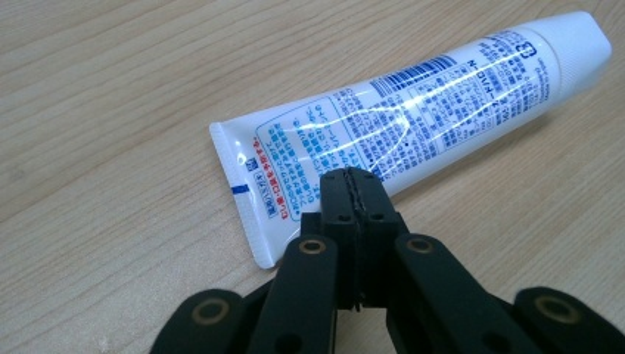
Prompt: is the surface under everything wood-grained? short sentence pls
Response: Yes, the surface has a light wood grain.

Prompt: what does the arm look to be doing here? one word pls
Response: Grasping

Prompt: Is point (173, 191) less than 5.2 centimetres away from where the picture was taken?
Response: no

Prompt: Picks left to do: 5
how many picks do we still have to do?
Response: 5 picks left

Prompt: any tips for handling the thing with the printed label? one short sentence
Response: Grip it gently so the contents don't get squeezed out.

